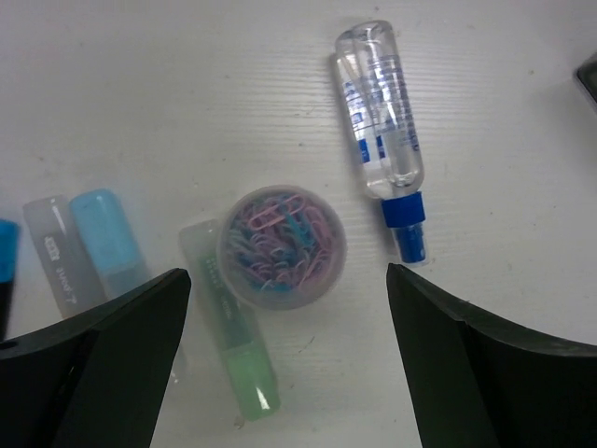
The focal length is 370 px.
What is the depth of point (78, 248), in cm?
20.1
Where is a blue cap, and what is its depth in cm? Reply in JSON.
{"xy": [9, 229], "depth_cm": 19.6}
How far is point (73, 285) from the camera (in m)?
0.198
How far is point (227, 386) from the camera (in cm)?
22.4
